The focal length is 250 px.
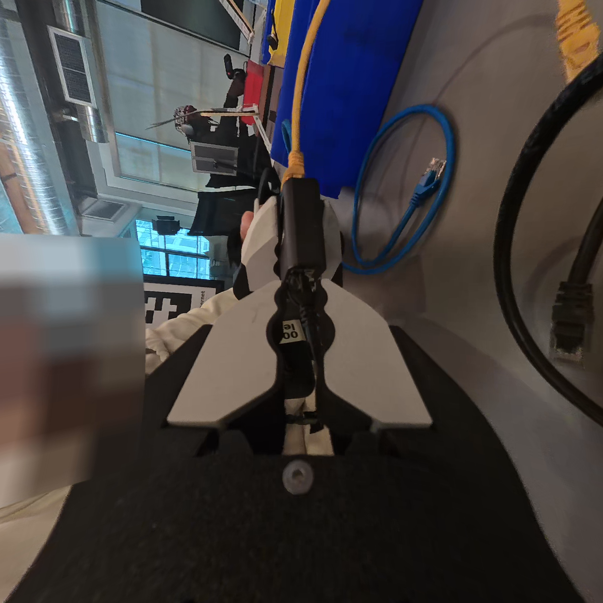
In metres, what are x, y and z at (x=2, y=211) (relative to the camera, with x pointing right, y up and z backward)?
(-2.781, 0.840, -2.354)

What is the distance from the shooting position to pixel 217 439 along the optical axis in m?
0.06

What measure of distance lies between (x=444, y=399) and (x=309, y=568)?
50 mm

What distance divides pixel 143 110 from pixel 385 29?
551.2cm

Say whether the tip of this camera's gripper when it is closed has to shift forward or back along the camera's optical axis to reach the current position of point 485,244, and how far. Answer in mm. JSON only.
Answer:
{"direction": "forward", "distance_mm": 27}

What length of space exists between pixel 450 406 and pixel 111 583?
7.5cm

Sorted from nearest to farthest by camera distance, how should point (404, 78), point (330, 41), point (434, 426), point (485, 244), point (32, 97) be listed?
1. point (434, 426)
2. point (485, 244)
3. point (330, 41)
4. point (404, 78)
5. point (32, 97)

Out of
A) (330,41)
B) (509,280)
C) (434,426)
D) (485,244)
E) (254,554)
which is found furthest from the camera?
(330,41)

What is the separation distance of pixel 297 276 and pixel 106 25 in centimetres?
573.1

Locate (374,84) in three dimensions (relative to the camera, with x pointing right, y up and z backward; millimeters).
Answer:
(82, 243, -283)

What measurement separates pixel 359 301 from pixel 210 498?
8.2 centimetres

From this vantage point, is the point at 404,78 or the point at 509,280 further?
the point at 404,78

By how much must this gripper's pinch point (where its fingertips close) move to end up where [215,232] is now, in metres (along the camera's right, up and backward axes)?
(-0.457, 0.355, -1.200)

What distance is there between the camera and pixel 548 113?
74 mm

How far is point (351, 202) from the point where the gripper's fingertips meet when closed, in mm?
269

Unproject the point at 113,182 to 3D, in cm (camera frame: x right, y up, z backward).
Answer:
(-342.5, 217.2, -461.0)

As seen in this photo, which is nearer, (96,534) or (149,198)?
(96,534)

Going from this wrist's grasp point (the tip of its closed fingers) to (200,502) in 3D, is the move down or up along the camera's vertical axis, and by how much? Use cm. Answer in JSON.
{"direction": "down", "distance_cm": 4.6}

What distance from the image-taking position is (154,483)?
0.157 feet

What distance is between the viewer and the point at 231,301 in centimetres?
51.1

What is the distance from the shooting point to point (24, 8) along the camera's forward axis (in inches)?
104.74

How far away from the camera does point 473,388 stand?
17.0 cm

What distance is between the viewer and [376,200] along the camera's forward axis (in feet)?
1.00

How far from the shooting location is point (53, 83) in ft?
10.59

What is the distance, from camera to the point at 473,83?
0.630ft

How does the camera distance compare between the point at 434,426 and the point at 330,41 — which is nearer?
the point at 434,426

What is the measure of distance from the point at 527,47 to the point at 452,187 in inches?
3.28
